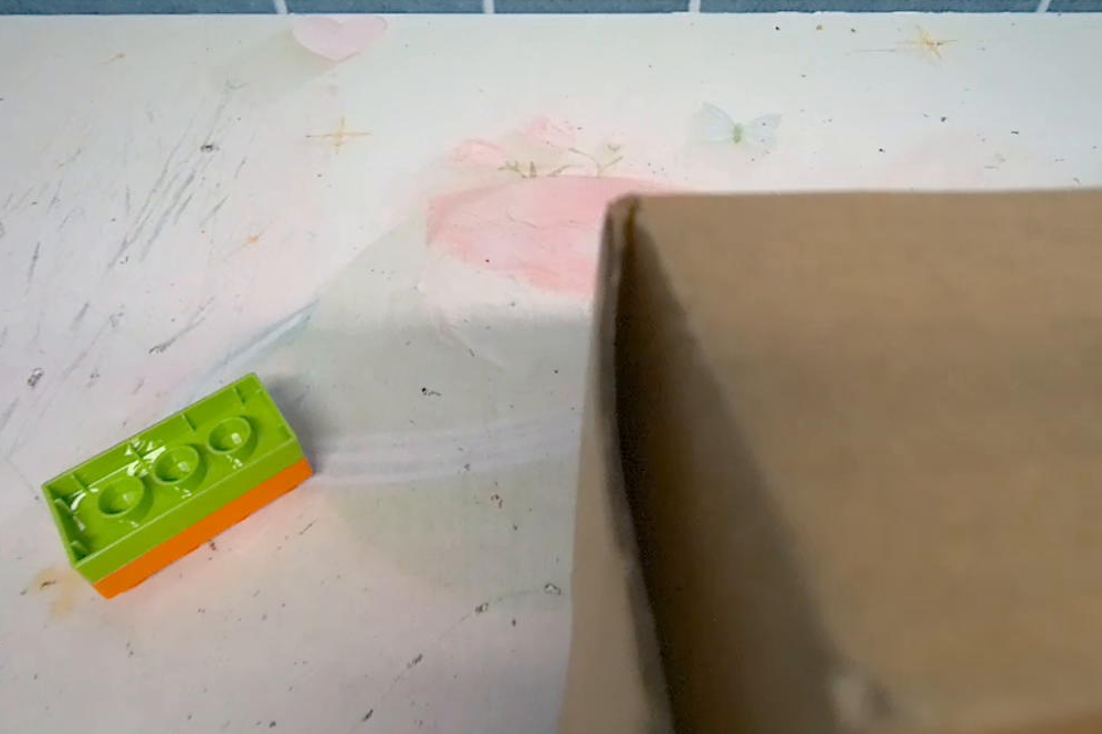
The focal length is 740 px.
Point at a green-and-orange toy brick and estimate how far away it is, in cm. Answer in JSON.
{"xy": [197, 472], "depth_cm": 22.4}
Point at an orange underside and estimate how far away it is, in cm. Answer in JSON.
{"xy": [293, 476], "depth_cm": 24.0}
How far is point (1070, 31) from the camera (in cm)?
44.4
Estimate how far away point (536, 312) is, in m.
0.296
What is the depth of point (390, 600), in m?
0.223
